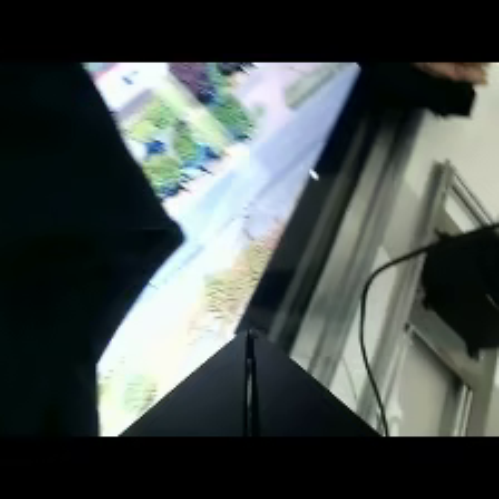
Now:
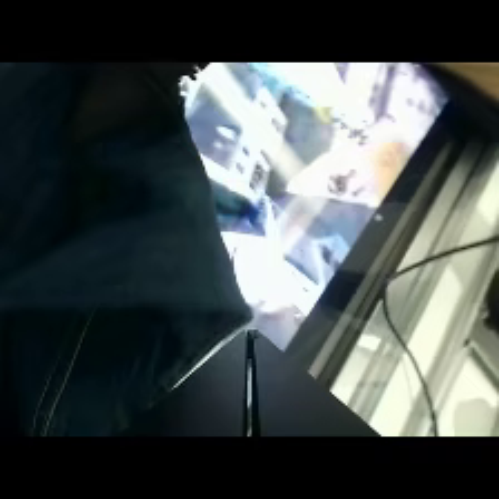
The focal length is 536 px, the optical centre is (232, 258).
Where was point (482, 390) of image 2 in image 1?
[425, 370]
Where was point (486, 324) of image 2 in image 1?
[424, 305]
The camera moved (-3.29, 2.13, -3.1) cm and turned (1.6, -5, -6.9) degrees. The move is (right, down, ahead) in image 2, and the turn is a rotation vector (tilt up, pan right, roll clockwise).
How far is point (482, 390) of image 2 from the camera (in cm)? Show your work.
Match in image 1: (425, 370)
Lens distortion: small
Without the rotation = (425, 370) rotated by (-1.6, 5, 6.9) degrees = (464, 416)
Parallax in y = 416 - 390 = 26 px
Pixels from centre = 416 - 258 = 158 px
Depth = (focal length * move down - pixels from centre * move ahead) / parallax = (536 * 2.13 - 158 * (-3.1)) / 26 = (1141.68 - (-489.8)) / 26 = 1631.48 / 26 = 62.7 cm
